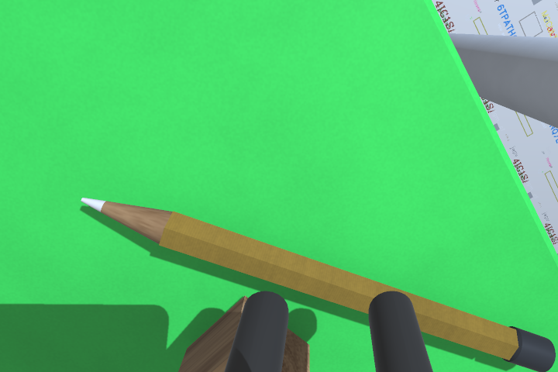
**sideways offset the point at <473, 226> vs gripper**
Just about 1.5 in to the right.

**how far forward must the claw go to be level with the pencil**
Looks like 0.7 in.

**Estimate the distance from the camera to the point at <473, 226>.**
Approximately 4.4 in.

